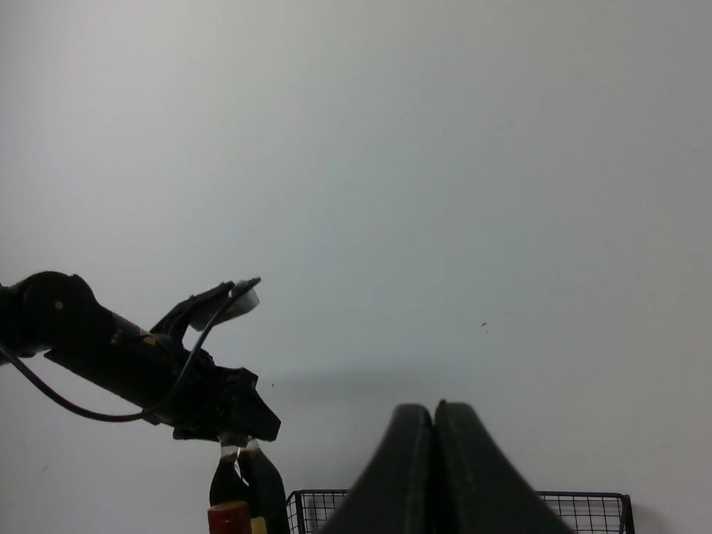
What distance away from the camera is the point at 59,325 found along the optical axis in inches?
20.36

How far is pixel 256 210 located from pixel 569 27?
0.384 metres

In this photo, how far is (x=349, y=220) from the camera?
2.361ft

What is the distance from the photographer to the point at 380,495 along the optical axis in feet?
0.275

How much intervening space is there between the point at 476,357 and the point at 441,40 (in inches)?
12.33

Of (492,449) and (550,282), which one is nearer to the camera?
(492,449)

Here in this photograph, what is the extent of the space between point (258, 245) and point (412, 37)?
285mm

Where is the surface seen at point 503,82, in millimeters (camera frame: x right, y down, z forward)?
(139, -174, 631)

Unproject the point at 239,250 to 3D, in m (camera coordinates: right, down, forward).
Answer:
(-0.135, -0.019, 0.794)

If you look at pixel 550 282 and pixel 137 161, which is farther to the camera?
pixel 137 161

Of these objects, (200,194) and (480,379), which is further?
(200,194)

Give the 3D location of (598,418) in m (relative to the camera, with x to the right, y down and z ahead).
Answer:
(0.220, 0.138, 0.595)

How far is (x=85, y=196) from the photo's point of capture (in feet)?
2.991

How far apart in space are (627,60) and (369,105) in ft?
0.839

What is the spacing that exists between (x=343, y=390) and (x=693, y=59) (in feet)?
1.531

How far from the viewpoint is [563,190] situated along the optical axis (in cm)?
60.5

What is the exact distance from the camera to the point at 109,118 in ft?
2.905

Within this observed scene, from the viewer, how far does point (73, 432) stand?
94.7 cm

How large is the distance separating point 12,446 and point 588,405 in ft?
2.703

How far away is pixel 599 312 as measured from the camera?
59.2 centimetres

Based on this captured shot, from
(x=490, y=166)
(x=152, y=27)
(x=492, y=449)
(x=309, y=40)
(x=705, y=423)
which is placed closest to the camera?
(x=492, y=449)

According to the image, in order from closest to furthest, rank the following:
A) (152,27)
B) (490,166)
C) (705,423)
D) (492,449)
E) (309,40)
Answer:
1. (492,449)
2. (705,423)
3. (490,166)
4. (309,40)
5. (152,27)

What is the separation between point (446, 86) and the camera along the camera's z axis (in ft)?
2.163
